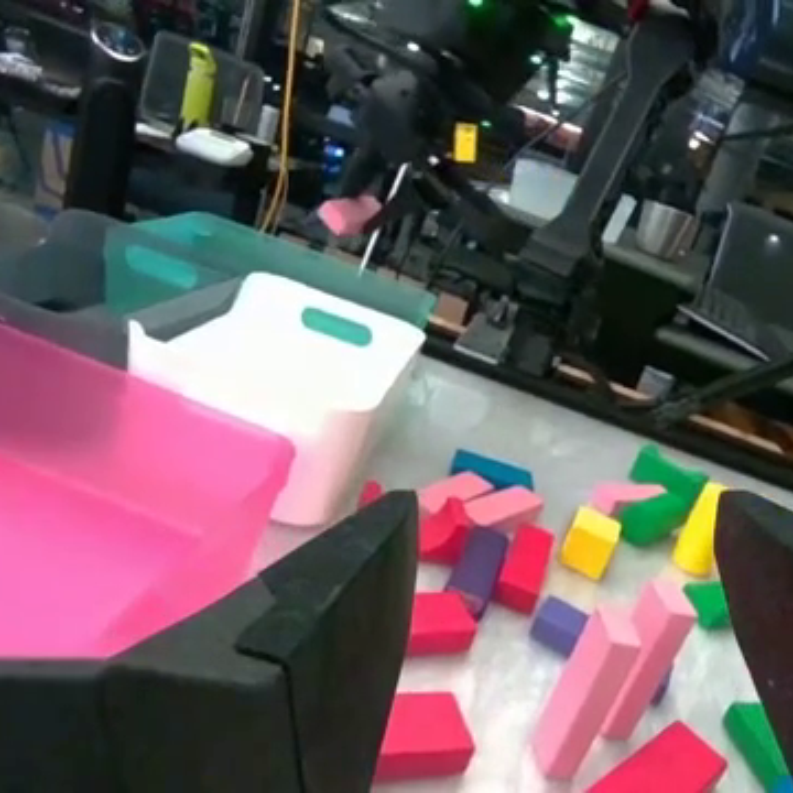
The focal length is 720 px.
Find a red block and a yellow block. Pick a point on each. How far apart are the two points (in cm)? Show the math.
Red block: pixel (426, 750), depth ≈ 27.2 cm
Yellow block: pixel (593, 538), depth ≈ 45.4 cm
Offset in the image plane ≈ 10.2 cm
Depth offset = 45.4 - 27.2 = 18.2 cm
Straight-line distance = sqrt(offset in the image plane^2 + depth offset^2) = sqrt(10.2^2 + 18.2^2) = 20.9 cm
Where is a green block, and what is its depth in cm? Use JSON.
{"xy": [750, 728], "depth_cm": 35.5}
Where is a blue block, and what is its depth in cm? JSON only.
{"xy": [498, 472], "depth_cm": 52.3}
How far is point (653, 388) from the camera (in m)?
0.97
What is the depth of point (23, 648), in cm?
26.8
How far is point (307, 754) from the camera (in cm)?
6.4
